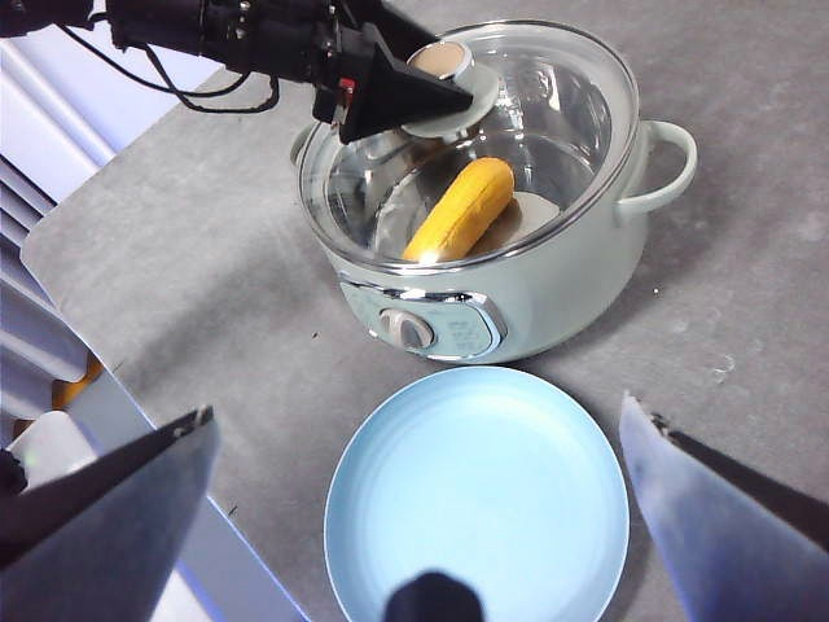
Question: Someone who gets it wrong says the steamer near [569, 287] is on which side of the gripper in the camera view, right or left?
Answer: left

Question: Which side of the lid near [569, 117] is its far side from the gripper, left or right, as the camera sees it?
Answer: right

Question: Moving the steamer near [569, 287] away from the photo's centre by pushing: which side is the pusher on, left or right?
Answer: left

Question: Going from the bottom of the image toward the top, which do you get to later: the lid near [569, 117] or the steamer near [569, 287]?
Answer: the lid

